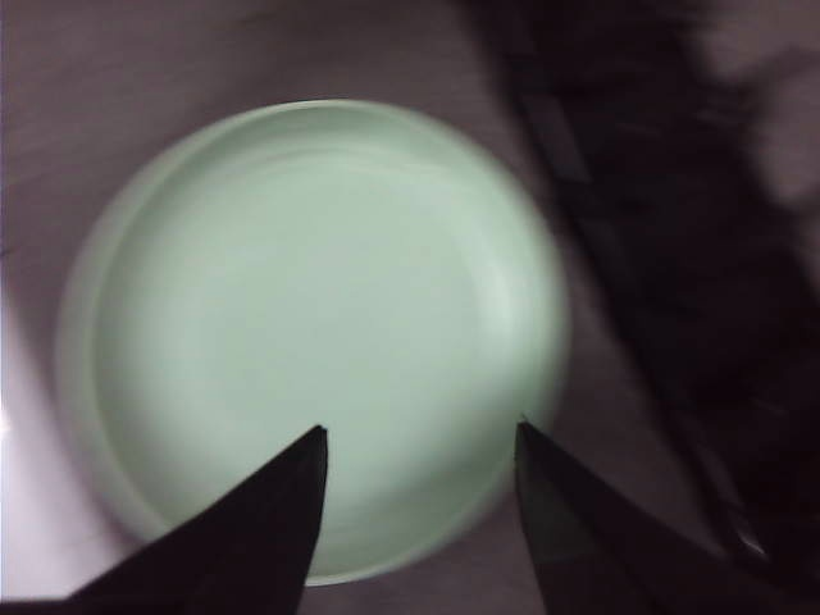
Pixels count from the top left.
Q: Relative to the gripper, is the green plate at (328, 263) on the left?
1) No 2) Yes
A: 2
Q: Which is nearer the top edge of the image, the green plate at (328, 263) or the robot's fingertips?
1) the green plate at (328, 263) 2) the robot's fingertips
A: 1
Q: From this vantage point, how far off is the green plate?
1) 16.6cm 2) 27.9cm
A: 2
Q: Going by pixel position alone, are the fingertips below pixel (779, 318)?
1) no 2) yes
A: 2
